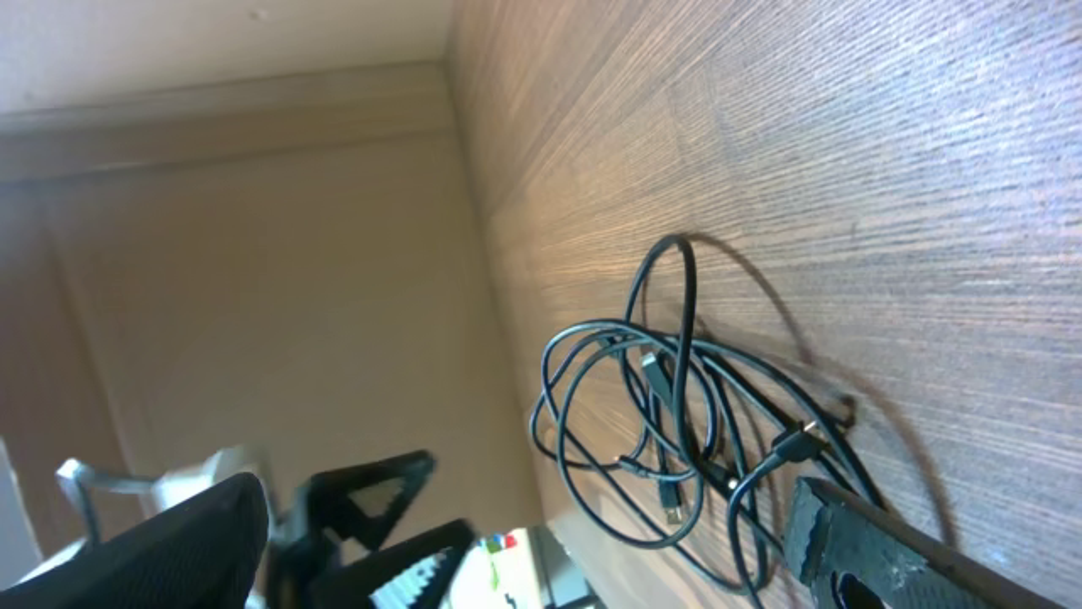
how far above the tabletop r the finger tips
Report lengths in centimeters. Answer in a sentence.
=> The tips are 15.3 cm up.
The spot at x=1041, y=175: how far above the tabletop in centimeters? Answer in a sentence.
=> It's 0.0 cm up.
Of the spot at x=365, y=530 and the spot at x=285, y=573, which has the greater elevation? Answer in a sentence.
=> It's the spot at x=285, y=573.
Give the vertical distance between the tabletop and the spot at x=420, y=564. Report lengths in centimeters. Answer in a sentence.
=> Its height is 18.3 cm.
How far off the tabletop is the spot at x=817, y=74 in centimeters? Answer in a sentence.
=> It's 0.0 cm up.
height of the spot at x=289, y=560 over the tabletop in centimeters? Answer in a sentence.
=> Its height is 24.8 cm.
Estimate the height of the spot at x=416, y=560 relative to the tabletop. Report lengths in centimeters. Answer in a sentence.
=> It's 18.4 cm up.
